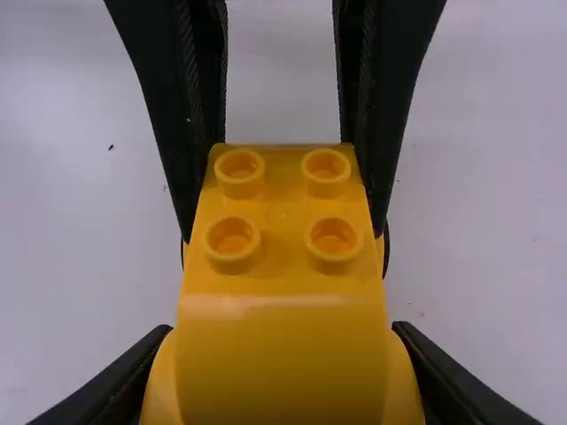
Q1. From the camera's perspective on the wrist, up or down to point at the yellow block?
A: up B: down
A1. A: up

